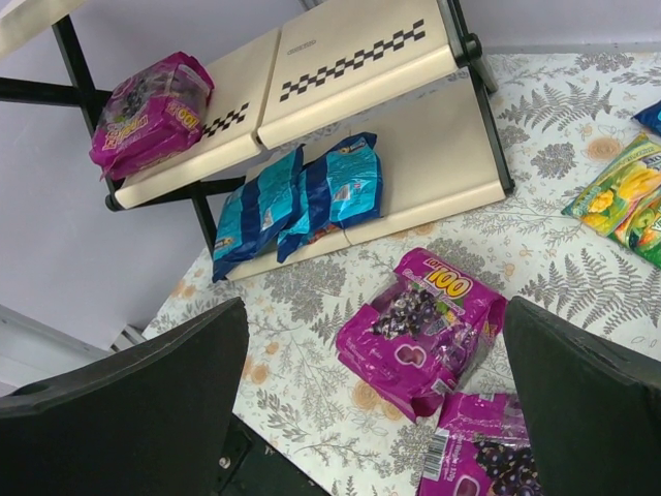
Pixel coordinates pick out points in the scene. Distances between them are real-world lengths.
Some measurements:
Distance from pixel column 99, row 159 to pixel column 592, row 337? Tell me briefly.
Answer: Around 614 mm, point to point.
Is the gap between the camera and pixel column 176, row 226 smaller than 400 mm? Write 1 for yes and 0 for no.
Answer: 0
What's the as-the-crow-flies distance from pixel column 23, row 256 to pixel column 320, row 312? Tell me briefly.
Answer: About 458 mm.
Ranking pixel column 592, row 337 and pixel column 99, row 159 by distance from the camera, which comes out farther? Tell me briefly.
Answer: Pixel column 99, row 159.
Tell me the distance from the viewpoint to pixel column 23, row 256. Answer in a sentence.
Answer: It's about 714 mm away.
